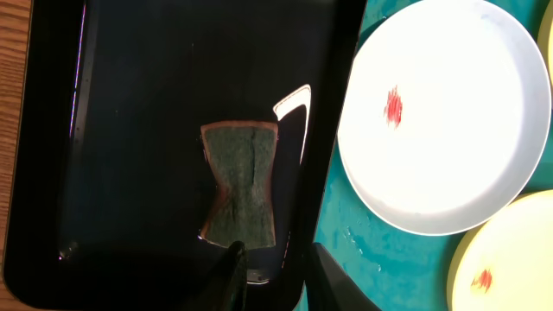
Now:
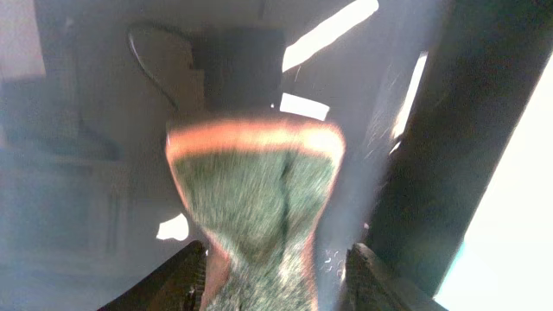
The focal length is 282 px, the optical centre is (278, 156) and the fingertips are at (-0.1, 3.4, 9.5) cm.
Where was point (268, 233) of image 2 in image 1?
[245, 164]
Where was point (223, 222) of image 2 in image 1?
[226, 161]
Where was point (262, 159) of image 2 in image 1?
[242, 129]
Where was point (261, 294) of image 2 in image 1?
[243, 202]
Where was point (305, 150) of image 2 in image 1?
[260, 127]
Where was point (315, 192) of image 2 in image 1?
[266, 146]
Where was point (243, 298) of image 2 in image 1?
[234, 206]
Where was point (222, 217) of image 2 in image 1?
[226, 158]
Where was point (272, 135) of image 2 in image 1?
[246, 123]
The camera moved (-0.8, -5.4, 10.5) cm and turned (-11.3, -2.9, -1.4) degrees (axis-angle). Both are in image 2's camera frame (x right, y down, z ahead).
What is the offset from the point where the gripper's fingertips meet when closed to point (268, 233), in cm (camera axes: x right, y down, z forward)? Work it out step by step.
In image 1: (245, 164)
Lens distortion: small
Corrected for the turn = (245, 164) rotated by (11.3, 2.9, 1.4) degrees = (260, 107)
Shift in y = 107 − 233 = -126 px
Pixels from centre = 107 − 156 = -49 px
Depth = (focal length × move down − pixels from centre × move ahead) / shift = (282 × (-5.4) − (-49) × 10.5) / (-126) = (-1522.8 − (-514.5)) / (-126) = -1008.3 / (-126) = 8.0 cm
Right of the camera = (x − centre x) × depth / focal length = (268 − 278) × 8.0 / 282 = -0.3 cm
Down from the camera = (y − centre y) × depth / focal length = (233 − 156) × 8.0 / 282 = 2.2 cm
Offset = (right, down, depth) − fingertips = (-0.3, 2.2, 8.0) − (-0.1, 3.4, 9.5) = (-0.2, -1.2, -1.5) cm
Is that point where the fingertips would close? maybe
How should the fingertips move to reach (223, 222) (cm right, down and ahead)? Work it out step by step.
In image 1: (226, 161)
Lens distortion: small
Corrected for the turn = (226, 161) rotated by (11.3, 2.9, 1.4) degrees = (241, 104)
Shift in y = 104 − 222 = -118 px
Pixels from centre = 104 − 156 = -52 px
Depth = (focal length × move down − pixels from centre × move ahead) / shift = (282 × (-5.4) − (-52) × 10.5) / (-118) = (-1522.8 − (-546)) / (-118) = -976.8 / (-118) = 8.3 cm
Right of the camera = (x − centre x) × depth / focal length = (223 − 278) × 8.3 / 282 = -1.6 cm
Down from the camera = (y − centre y) × depth / focal length = (222 − 156) × 8.3 / 282 = 1.9 cm
Offset = (right, down, depth) − fingertips = (-1.6, 1.9, 8.3) − (-0.1, 3.4, 9.5) = (-1.5, -1.5, -1.2) cm
Is that point where the fingertips would close? no
